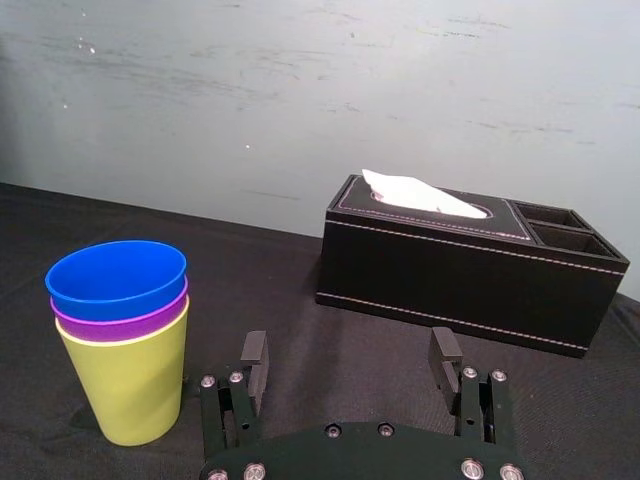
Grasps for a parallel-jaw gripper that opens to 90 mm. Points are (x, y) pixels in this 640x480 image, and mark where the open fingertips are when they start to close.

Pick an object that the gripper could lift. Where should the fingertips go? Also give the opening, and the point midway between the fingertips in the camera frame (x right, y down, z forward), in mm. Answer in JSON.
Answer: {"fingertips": [[30, 333], [207, 301]], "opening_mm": 85, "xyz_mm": [-104, 37, 208]}

